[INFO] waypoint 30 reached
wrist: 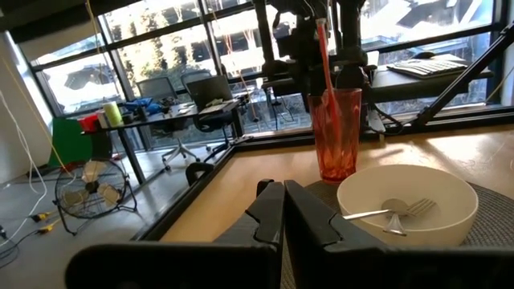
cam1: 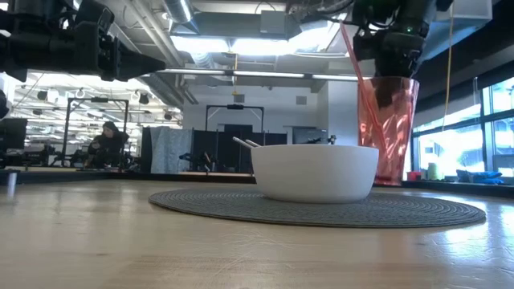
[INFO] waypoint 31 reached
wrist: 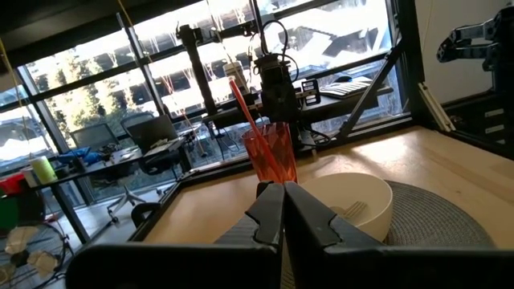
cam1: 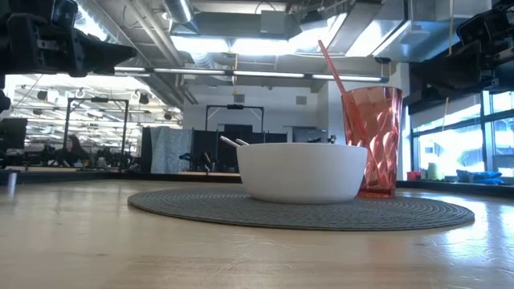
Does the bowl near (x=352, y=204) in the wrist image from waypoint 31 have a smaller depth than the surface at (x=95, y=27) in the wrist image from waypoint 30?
Yes
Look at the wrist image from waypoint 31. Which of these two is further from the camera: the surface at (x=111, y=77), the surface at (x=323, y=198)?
The surface at (x=111, y=77)
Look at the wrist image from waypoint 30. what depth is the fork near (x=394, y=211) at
0.37 m
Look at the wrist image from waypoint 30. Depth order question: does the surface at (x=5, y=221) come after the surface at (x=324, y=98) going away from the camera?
Yes
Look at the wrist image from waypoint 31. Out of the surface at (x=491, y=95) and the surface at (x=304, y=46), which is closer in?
The surface at (x=491, y=95)
